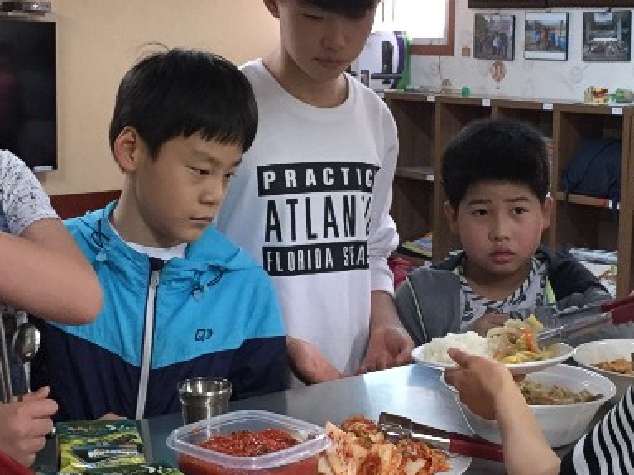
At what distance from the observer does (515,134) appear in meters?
2.15

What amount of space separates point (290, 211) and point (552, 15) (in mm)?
3556

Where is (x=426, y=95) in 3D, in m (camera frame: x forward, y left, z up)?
(5.59, -0.55, 0.72)

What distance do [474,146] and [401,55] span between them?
13.0ft

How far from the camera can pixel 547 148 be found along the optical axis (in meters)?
2.19

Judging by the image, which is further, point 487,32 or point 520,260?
point 487,32

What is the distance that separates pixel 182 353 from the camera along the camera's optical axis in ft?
5.47

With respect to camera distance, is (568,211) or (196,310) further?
(568,211)

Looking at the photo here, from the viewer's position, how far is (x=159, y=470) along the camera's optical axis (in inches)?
43.2

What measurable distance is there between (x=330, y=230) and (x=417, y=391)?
47cm

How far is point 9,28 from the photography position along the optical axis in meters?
4.88

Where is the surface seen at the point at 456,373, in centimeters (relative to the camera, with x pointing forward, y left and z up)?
(128, -16, -16)

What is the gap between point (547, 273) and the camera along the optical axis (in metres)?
2.14

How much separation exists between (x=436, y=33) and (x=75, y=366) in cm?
461

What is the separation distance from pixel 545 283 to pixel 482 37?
3.64 m

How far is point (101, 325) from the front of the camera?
165cm

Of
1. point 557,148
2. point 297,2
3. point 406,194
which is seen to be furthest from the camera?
point 406,194

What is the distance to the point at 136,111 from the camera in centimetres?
169

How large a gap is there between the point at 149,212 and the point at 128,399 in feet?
0.92

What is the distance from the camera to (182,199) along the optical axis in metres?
1.63

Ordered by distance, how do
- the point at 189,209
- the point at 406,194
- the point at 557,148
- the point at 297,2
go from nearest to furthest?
1. the point at 189,209
2. the point at 297,2
3. the point at 557,148
4. the point at 406,194

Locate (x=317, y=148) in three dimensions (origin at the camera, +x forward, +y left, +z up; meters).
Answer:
(2.01, 0.00, 0.16)

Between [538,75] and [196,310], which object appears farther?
[538,75]
